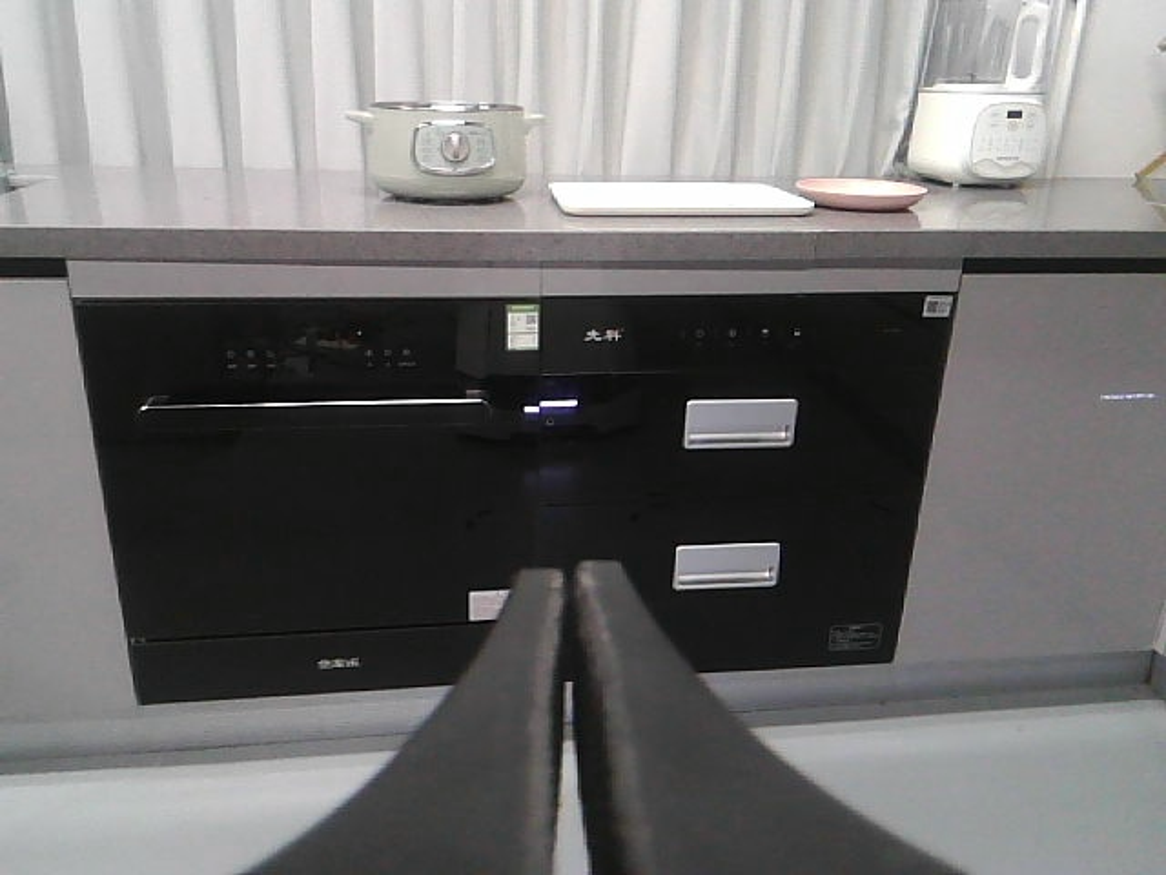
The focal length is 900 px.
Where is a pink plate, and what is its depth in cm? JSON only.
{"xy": [880, 195], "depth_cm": 133.6}
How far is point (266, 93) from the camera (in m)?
1.67
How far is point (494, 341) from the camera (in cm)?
122.2
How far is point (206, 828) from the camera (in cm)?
127.9
